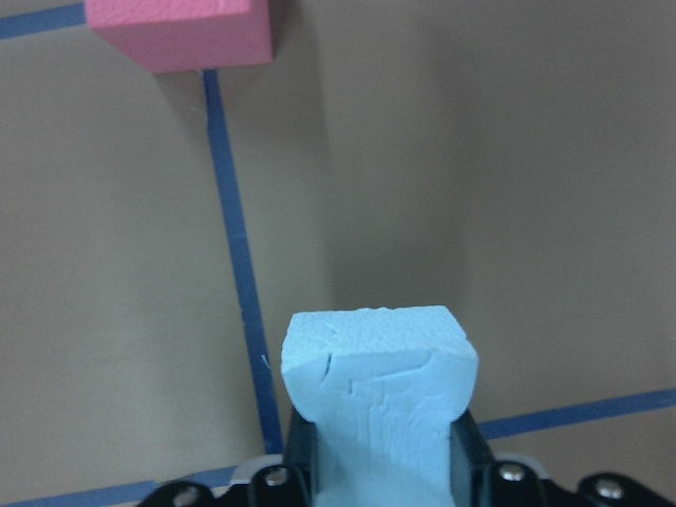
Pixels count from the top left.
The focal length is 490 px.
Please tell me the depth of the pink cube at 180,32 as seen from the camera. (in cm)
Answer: 20.0 cm.
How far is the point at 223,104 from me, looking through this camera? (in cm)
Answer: 24.3 cm.
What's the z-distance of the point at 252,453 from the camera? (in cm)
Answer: 25.7 cm.
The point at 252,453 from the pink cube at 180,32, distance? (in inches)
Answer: 8.1 in.
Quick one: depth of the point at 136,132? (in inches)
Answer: 9.6 in.
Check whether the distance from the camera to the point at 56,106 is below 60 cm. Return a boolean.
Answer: True
